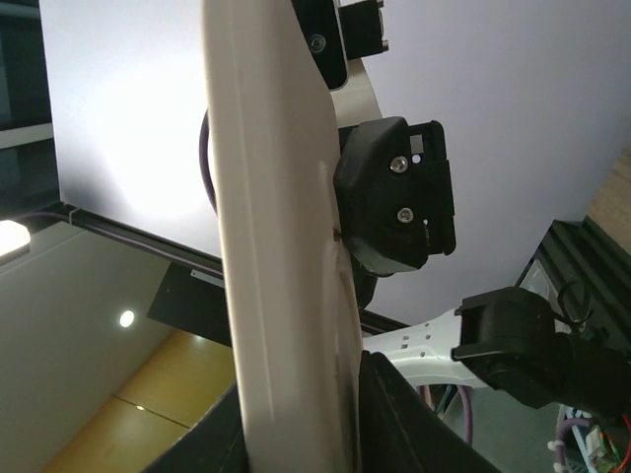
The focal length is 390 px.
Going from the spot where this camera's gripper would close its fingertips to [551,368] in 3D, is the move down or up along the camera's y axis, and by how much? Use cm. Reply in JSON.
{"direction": "down", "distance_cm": 7.4}

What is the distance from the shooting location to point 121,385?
3.70 metres

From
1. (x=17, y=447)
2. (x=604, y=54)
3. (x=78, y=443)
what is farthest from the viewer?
(x=78, y=443)

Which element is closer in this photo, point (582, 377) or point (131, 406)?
point (582, 377)

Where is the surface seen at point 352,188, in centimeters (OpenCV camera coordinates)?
(1.1, -1.4, 11.1)

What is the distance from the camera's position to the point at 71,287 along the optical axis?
261.6 cm

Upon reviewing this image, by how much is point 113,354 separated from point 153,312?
2.95 m

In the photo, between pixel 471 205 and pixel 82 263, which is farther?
pixel 82 263

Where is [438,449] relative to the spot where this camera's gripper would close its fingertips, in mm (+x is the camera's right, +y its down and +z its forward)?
(16, -5, -42)

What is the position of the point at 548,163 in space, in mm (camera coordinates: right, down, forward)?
(346, -108, 562)

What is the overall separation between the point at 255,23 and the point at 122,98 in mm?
736

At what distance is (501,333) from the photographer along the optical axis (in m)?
0.33

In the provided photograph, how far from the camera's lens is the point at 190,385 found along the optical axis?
12.232ft

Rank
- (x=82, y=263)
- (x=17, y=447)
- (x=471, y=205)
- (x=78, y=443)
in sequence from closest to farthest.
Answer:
(x=471, y=205), (x=82, y=263), (x=17, y=447), (x=78, y=443)

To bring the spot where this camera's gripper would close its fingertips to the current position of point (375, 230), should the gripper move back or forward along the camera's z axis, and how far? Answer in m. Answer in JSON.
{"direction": "forward", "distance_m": 0.031}

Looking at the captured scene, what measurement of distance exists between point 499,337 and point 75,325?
3176 mm

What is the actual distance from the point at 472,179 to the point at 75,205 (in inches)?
31.59

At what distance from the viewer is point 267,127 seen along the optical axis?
2.39 inches

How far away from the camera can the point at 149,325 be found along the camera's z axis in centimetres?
366.9

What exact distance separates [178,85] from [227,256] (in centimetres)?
67.8

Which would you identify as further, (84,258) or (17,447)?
(17,447)

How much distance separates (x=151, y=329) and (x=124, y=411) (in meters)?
0.79

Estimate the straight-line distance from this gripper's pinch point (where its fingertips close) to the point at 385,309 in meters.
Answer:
0.68

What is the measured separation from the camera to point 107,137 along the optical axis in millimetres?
729

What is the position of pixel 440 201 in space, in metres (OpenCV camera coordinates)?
(0.061, -0.017, 0.184)

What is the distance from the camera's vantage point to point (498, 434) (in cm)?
54.3

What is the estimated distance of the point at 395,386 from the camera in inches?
2.86
